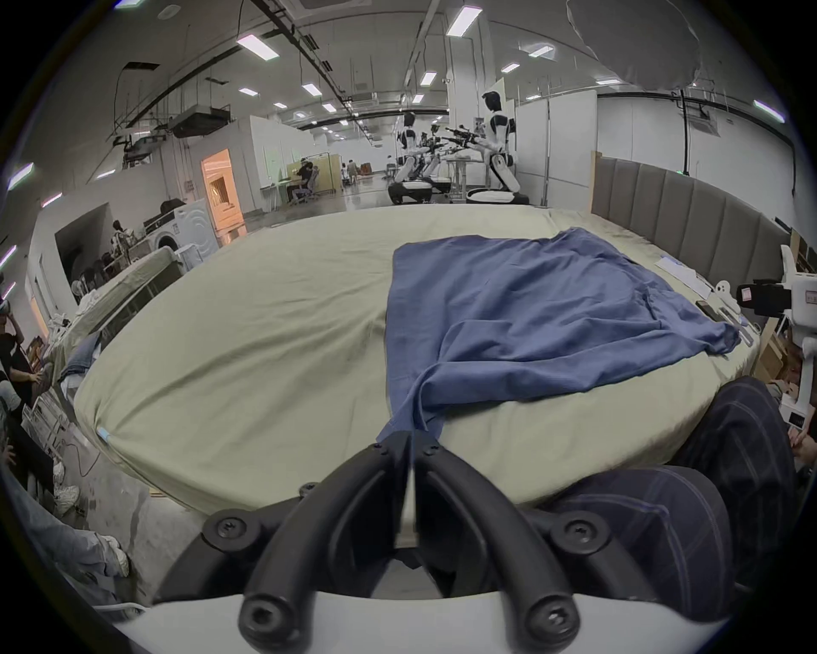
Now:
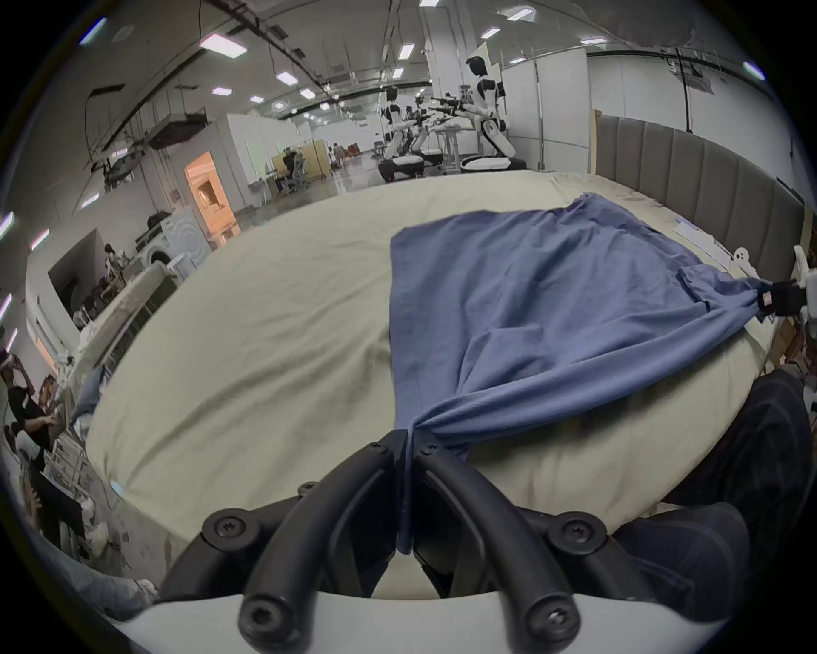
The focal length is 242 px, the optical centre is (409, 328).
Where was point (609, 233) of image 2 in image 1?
[586, 261]
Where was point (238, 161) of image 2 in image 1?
[254, 163]
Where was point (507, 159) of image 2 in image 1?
[511, 193]
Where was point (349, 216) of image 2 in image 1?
[358, 229]
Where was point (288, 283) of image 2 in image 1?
[300, 276]
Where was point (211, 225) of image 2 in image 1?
[219, 222]
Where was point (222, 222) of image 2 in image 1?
[230, 220]
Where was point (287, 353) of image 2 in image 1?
[298, 326]
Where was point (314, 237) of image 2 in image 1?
[325, 243]
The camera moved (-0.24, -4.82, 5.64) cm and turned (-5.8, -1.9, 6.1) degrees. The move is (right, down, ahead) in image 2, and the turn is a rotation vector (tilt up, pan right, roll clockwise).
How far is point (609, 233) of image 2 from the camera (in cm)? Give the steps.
Same point in image 1: (586, 261)
Lens distortion: too large to triangulate
Depth by eye ≈ 32.4 cm
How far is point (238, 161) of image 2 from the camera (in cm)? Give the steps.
Same point in image 1: (254, 163)
Lens distortion: too large to triangulate
Depth by eye ≈ 447.7 cm
